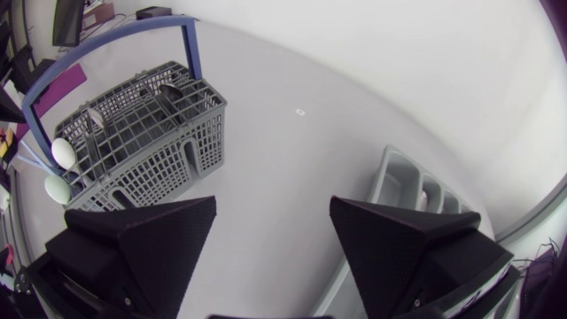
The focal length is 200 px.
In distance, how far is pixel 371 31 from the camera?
1.482ft

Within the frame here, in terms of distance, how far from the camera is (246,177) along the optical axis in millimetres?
301

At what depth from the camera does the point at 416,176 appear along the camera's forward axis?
0.972ft

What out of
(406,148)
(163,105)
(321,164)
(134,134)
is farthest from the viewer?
(406,148)

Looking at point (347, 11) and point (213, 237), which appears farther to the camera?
point (347, 11)

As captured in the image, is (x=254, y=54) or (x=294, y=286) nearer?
(x=294, y=286)

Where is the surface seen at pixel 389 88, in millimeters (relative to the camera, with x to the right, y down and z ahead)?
(348, -187, 525)

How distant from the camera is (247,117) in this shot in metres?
0.383

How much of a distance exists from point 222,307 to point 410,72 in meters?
0.668

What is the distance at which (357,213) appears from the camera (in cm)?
7.8

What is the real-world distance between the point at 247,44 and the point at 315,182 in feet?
1.715

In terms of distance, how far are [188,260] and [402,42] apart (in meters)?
0.622

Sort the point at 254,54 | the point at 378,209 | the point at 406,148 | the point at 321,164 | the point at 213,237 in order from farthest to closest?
1. the point at 254,54
2. the point at 406,148
3. the point at 321,164
4. the point at 213,237
5. the point at 378,209

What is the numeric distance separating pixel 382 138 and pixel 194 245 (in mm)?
453

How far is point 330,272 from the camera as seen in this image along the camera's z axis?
0.229 metres

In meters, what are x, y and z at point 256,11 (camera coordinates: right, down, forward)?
(-0.068, -0.499, 0.602)

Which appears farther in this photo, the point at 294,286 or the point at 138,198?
the point at 294,286

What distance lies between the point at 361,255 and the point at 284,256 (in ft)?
0.631

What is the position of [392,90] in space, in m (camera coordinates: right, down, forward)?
(0.359, -0.179, 0.522)

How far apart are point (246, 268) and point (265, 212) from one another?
0.278ft

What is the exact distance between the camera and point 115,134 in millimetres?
164

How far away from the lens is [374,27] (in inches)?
17.26

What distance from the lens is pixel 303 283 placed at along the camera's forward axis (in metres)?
0.215
